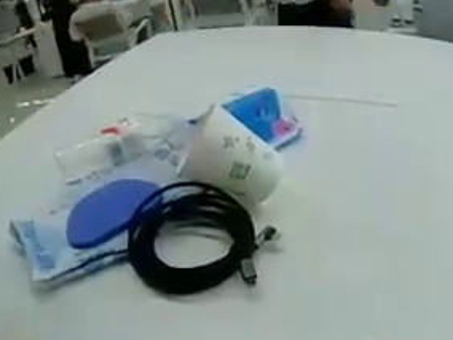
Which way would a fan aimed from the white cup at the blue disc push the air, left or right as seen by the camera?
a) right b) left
b
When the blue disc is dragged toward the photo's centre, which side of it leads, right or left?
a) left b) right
b
